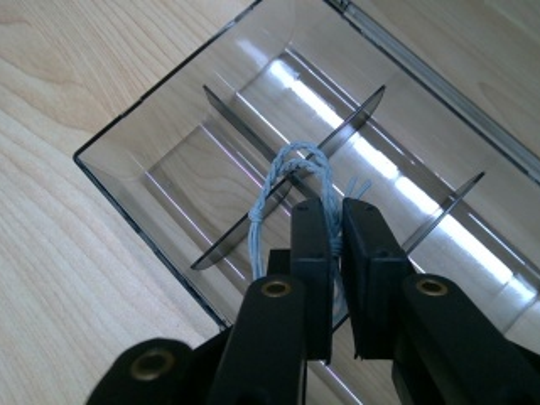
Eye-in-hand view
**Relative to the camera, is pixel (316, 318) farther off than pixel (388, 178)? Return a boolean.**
false

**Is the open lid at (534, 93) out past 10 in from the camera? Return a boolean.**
false

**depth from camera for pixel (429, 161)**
7 in or so.

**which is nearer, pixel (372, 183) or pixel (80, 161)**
Going with pixel (80, 161).

